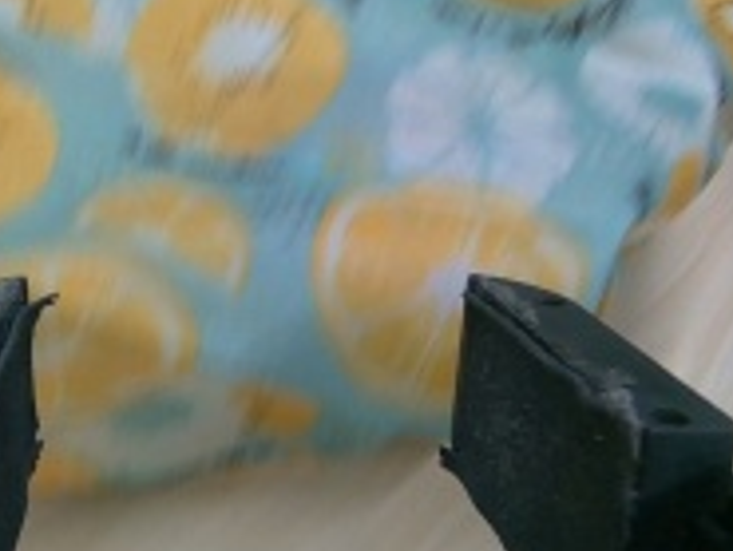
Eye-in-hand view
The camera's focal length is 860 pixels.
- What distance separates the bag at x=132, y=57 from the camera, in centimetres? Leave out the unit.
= 18.0
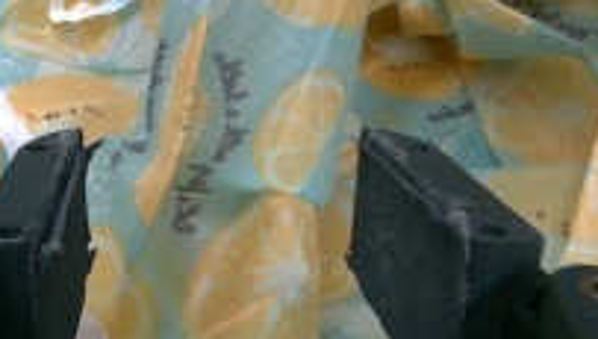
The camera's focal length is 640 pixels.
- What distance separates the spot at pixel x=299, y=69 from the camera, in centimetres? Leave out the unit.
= 15.1
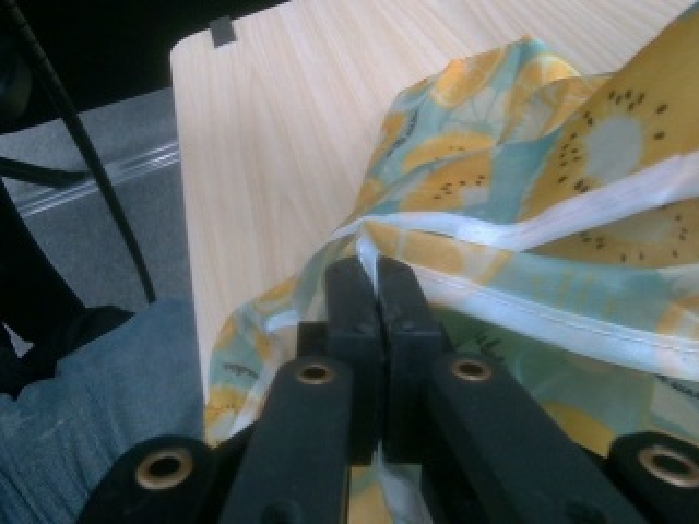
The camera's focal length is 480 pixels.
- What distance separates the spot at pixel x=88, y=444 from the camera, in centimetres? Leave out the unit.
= 28.5
